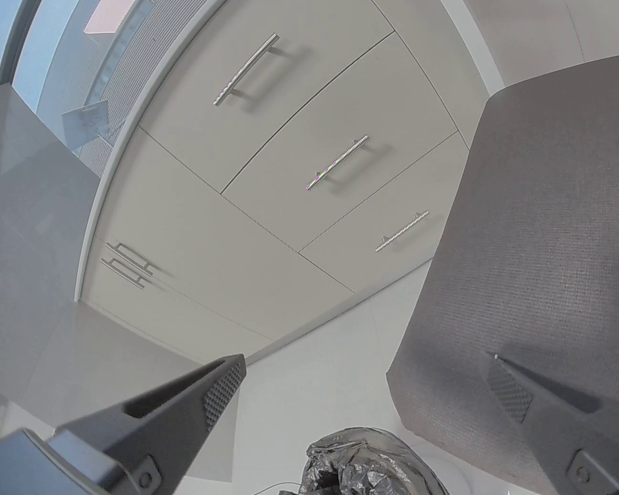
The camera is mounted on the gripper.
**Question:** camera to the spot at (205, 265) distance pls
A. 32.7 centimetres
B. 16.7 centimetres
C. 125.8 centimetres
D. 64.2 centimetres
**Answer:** D

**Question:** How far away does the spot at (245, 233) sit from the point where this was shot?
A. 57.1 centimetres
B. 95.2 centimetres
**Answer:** A

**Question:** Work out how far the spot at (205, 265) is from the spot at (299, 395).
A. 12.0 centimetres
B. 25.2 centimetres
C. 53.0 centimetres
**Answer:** C

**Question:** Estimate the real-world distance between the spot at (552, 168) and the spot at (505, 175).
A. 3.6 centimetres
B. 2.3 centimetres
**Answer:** A

